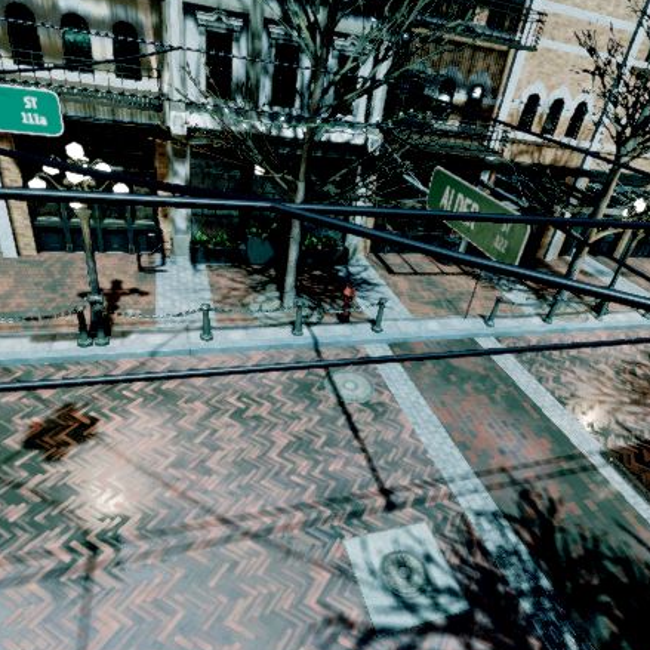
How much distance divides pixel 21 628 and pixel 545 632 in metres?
6.27

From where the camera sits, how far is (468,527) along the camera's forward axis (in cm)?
715

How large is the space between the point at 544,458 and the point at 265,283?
803 centimetres

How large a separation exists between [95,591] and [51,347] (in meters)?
5.22

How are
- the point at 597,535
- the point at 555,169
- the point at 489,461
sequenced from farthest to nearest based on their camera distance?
the point at 555,169, the point at 489,461, the point at 597,535

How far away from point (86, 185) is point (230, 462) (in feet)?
17.6

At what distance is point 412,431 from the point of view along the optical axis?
885cm

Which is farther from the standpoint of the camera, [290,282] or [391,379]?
[290,282]

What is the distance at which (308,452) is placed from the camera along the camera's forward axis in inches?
319

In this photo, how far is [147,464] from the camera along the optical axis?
7498 mm

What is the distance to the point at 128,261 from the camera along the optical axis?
42.6ft

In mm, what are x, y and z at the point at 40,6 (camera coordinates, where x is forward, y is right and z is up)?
(10338, -5845, 6570)

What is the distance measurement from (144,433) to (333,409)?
11.0 feet

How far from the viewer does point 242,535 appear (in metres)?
6.64

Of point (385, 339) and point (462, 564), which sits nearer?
point (462, 564)

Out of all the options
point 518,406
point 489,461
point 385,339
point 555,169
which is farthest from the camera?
point 555,169

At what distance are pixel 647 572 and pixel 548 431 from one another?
2.99 meters

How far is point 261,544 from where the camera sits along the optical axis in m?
6.55

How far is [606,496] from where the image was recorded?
315 inches

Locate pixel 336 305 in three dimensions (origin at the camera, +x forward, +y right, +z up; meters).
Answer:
(12.42, 0.34, 0.49)

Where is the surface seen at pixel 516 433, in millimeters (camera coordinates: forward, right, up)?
(9160, 3812, -2156)

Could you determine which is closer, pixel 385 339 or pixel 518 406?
pixel 518 406

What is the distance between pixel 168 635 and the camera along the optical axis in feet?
17.9
